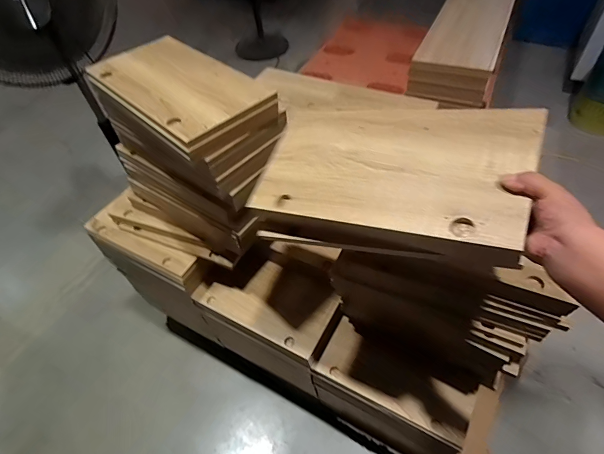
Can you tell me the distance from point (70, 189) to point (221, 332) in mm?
1418

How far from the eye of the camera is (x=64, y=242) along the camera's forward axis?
179.6 cm

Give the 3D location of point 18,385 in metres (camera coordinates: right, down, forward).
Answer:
(-0.989, 0.552, 1.288)

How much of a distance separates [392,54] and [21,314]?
2.365 m

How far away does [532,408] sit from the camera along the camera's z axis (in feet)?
3.924

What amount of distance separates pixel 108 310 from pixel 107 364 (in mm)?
218

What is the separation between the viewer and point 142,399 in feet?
4.370

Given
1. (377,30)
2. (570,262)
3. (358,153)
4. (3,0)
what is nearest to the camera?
(570,262)

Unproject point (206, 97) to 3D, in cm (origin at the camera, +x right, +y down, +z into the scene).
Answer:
(-16.9, -22.8, 64.9)

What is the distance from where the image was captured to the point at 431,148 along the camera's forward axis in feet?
1.586

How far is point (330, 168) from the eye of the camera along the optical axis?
1.757 feet

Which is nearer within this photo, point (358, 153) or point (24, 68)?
point (358, 153)

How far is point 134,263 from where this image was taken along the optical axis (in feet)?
3.386

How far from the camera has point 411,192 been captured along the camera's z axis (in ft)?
1.515

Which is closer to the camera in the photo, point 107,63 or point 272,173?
point 272,173

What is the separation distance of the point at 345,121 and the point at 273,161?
0.128 metres

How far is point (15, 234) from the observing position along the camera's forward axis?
72.05 inches

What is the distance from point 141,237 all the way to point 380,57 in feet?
6.332

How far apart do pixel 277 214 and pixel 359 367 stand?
607mm

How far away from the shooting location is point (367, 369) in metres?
0.969

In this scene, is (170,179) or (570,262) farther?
(170,179)

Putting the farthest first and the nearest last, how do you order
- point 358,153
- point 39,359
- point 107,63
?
point 39,359
point 107,63
point 358,153

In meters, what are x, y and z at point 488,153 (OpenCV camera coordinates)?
(0.227, -0.090, 0.450)
